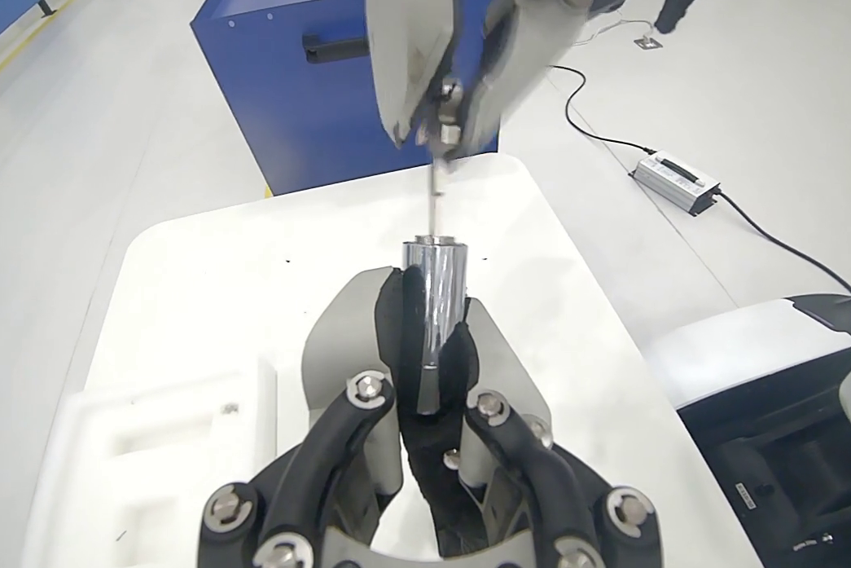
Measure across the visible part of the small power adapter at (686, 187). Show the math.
True size ~ 28.7 cm
Opposite edges: (640, 160), (713, 203)
Size in pixels = sqrt((713 - 640)**2 + (203 - 160)**2) = 85 px
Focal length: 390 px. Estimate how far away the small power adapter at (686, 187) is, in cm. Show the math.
Depth = focal length * true size / size in pixels = 390 * 28.7 / 85 = 131.7 cm
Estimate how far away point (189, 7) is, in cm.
293.0
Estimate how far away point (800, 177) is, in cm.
138.5
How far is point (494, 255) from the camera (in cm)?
48.7
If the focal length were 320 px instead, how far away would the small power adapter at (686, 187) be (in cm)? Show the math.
Depth = focal length * true size / size in pixels = 320 * 28.7 / 85 = 108.0 cm
